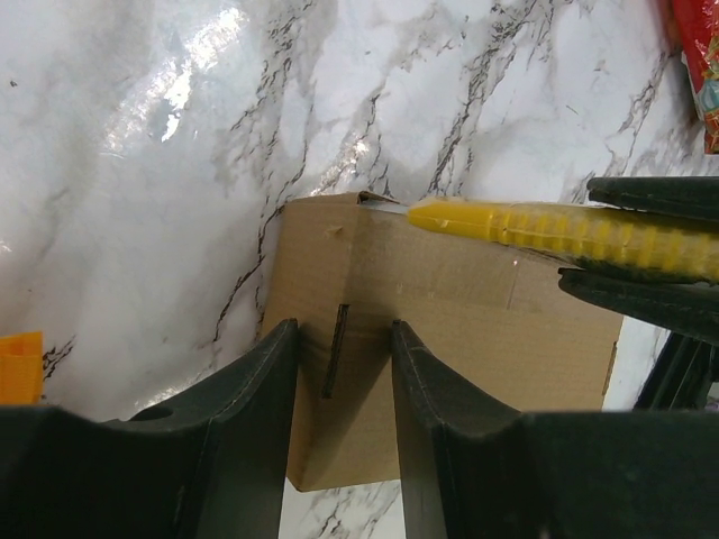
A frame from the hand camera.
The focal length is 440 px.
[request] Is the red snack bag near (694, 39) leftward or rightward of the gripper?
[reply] right
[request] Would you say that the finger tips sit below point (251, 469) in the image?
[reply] no
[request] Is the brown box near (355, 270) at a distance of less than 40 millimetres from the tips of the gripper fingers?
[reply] yes
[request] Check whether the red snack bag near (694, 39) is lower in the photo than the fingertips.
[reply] no
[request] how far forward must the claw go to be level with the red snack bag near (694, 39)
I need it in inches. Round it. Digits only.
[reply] 10
